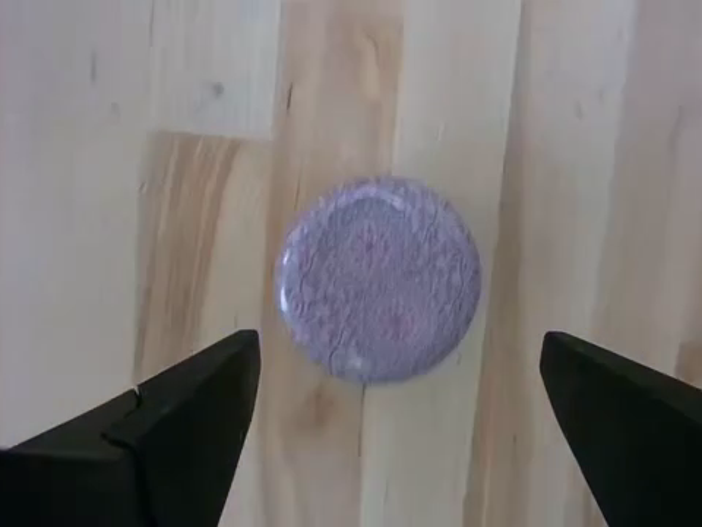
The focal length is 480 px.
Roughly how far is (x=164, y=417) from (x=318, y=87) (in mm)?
135

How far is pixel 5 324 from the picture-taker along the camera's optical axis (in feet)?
0.536

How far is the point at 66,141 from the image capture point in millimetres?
159

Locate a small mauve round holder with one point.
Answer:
(379, 278)

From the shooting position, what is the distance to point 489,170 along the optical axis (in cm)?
18.4

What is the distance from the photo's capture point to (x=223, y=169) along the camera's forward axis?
0.168 metres

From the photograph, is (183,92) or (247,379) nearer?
(247,379)

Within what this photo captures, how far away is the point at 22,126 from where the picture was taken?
0.157m

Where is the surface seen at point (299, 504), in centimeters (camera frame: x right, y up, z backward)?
(-2.1, -9.6, -18.9)

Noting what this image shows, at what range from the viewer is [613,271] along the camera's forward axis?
197 millimetres

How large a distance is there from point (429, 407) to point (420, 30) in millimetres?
146

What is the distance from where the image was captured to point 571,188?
190 mm

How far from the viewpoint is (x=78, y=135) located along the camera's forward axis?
0.160m

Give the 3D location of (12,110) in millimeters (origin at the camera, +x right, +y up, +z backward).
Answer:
(-110, 50, -156)

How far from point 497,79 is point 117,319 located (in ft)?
0.544

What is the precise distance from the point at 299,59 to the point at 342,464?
155 millimetres
